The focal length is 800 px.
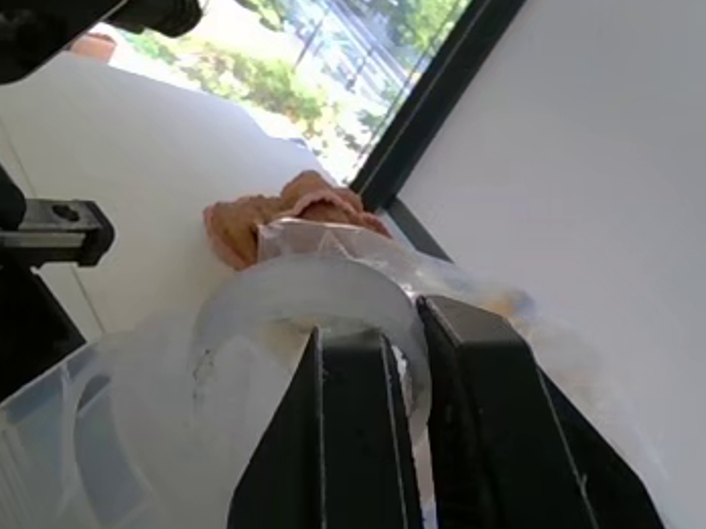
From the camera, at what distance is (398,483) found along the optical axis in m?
0.064

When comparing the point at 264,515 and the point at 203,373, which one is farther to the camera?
the point at 203,373

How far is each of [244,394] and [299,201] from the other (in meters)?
0.529

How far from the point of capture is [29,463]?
123 mm

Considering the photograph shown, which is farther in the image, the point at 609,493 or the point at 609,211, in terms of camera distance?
the point at 609,211

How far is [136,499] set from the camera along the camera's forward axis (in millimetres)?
116

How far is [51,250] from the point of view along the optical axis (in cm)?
17.0

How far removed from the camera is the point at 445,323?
8.8 cm

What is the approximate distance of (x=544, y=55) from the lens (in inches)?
32.68

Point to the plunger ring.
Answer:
(305,313)

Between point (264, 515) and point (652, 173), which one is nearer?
point (264, 515)

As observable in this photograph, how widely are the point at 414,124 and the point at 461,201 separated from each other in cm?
9.9

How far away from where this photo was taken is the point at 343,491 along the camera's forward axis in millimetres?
63

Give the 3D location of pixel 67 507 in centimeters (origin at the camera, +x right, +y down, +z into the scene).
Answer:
(-4.3, 3.7, 11.8)

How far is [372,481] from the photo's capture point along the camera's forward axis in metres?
0.064

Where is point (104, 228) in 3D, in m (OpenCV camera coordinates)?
(-0.057, -0.008, 0.181)

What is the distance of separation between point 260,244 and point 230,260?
0.048 metres

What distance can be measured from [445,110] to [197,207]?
1.035 feet
